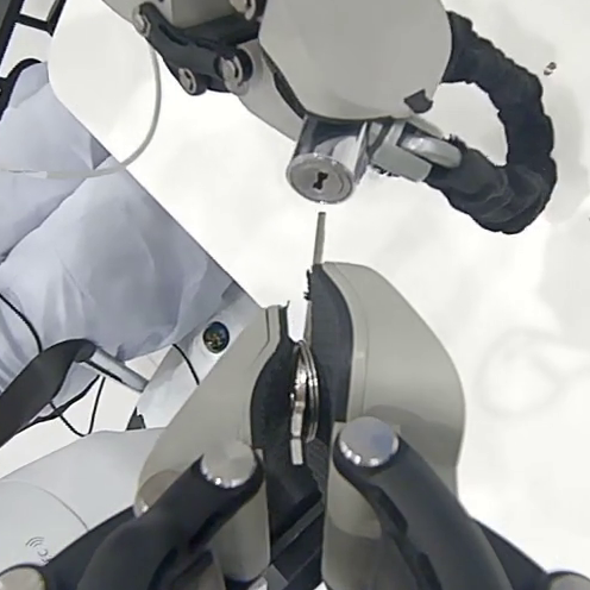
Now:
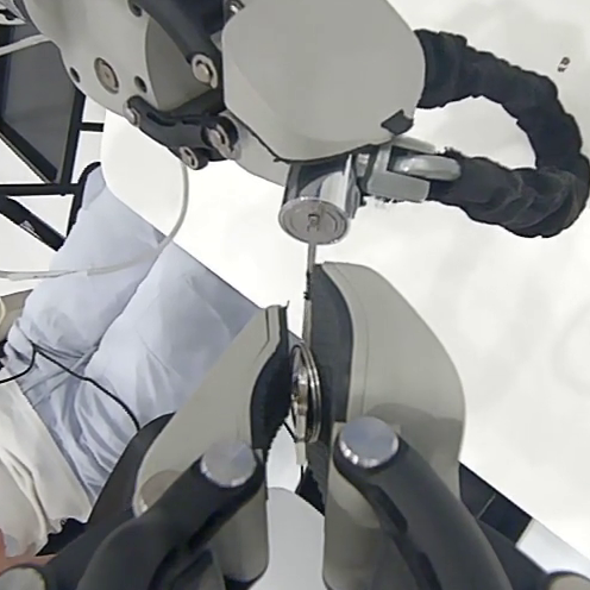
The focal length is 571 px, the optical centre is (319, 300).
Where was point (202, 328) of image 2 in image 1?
[128, 258]
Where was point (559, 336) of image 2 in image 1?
[490, 323]
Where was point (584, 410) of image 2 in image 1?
[499, 396]
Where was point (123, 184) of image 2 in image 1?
[69, 90]
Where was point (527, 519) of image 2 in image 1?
hidden
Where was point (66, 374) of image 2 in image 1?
out of view
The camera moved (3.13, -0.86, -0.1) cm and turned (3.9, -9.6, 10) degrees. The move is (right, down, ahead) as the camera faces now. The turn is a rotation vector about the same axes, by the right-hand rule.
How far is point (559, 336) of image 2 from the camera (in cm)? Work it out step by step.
In image 1: (490, 323)
Lens distortion: small
With the camera's turn undone = (490, 323) rotated by (-3.9, 9.6, -10) degrees = (606, 324)
Shift in x = 606 - 559 = 47 px
Pixels from centre = 606 - 319 = 287 px
Depth = (focal length * move right - pixels from centre * move ahead) / shift = (571 * 3.13 - 287 * (-0.1)) / 47 = (1787.23 - (-28.7)) / 47 = 1815.93 / 47 = 38.6 cm
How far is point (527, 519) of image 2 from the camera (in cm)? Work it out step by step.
In image 1: hidden, so can't triangulate
Estimated depth: about 71.3 cm
